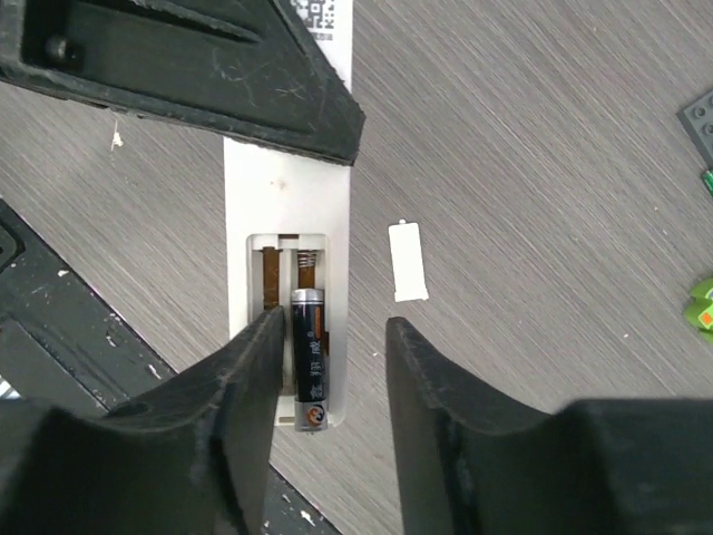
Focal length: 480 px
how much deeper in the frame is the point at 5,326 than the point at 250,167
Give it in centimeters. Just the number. 24.3
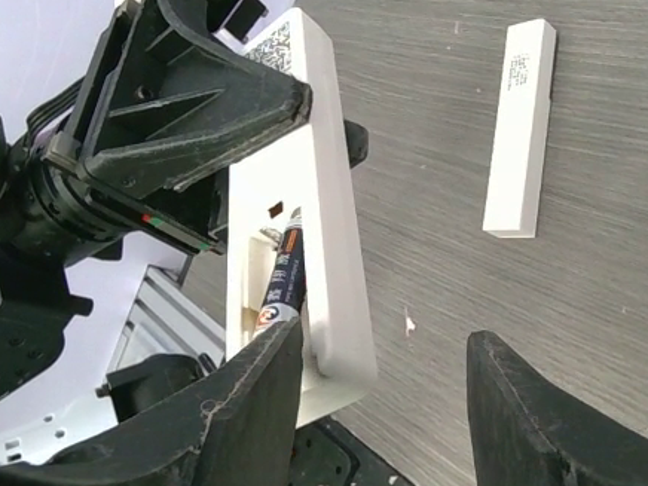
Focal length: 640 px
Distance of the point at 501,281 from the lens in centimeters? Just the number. 43.7
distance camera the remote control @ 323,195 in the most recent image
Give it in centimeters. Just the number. 17.9
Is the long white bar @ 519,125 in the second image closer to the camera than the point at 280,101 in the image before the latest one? No
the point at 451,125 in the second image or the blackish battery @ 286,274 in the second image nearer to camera blackish battery @ 286,274 in the second image
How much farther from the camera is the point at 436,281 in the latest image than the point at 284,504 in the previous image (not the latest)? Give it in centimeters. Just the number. 7.5
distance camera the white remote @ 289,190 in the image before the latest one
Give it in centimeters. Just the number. 13.5
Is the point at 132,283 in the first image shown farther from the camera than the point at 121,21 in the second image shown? Yes
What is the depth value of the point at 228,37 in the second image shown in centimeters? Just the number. 33.5
